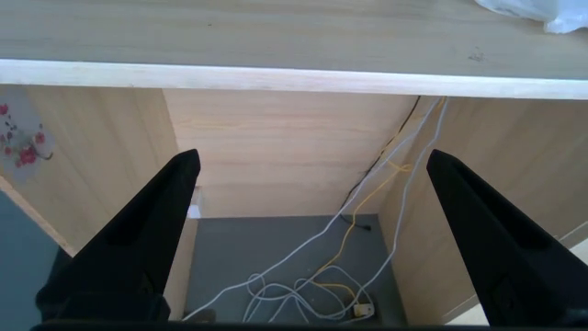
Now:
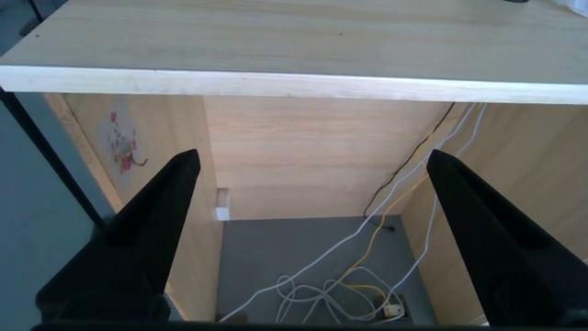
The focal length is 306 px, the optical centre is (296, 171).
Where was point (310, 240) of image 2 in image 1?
[284, 238]
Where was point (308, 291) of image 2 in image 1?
[278, 289]
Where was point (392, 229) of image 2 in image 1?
[369, 228]
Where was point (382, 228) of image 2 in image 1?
[356, 227]
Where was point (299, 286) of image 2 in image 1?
[270, 284]
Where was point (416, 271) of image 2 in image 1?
[389, 270]
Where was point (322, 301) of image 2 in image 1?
[292, 299]
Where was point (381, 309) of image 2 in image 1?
[350, 308]
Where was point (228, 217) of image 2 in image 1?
[199, 215]
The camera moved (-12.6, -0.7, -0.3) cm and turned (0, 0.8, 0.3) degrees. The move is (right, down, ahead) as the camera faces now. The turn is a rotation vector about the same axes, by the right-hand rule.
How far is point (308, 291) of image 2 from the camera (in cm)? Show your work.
Match in image 1: (278, 289)
Lens distortion: small
With the camera's turn undone = (278, 289) rotated by (0, -0.8, -0.3) degrees = (274, 289)
Parallax in x = 274 - 308 = -34 px
Pixels from centre = 274 - 296 = -22 px
Depth = (focal length · move right - pixels from centre · move ahead) / parallax = (306 · (-12.6) - (-22) · (-0.3)) / (-34) = (-3855.6 - 6.6) / (-34) = -3862.2 / (-34) = 113.6 cm
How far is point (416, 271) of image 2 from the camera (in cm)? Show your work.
Match in image 1: (389, 270)
Lens distortion: small
With the camera's turn undone = (389, 270) rotated by (0, -0.8, -0.3) degrees = (385, 269)
Parallax in x = 385 - 416 = -31 px
Pixels from centre = 385 - 296 = 89 px
Depth = (focal length · move right - pixels from centre · move ahead) / parallax = (306 · (-12.6) - 89 · (-0.3)) / (-31) = (-3855.6 - (-26.7)) / (-31) = -3828.9 / (-31) = 123.5 cm
